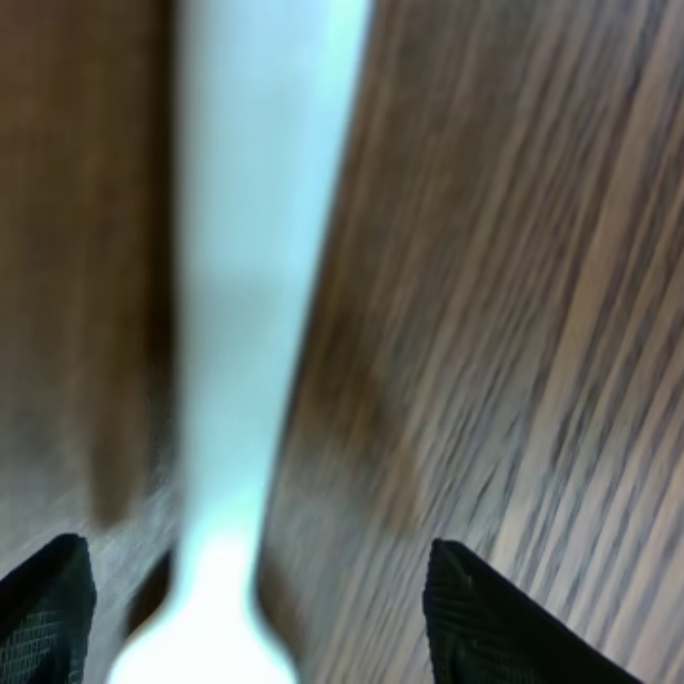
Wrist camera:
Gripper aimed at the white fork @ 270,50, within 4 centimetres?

No.

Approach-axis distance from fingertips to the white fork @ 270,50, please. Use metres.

Approximately 0.015 metres.

